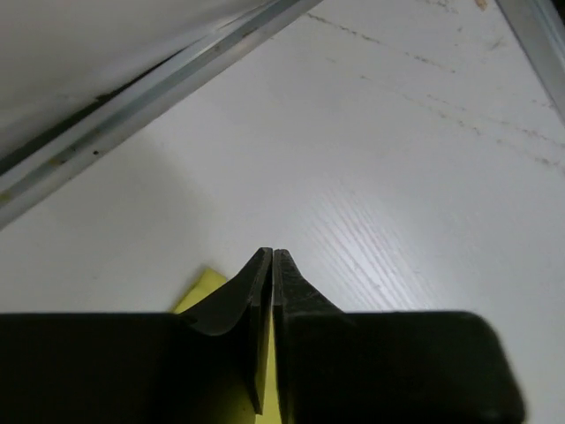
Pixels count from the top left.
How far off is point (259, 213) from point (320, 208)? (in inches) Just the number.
1.8

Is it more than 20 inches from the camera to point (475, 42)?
no

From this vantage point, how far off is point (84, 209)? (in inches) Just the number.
9.3

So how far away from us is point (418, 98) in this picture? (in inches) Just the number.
10.2

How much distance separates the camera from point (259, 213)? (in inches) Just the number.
9.9

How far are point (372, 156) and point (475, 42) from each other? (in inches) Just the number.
4.7

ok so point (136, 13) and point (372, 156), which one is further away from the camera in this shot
point (372, 156)

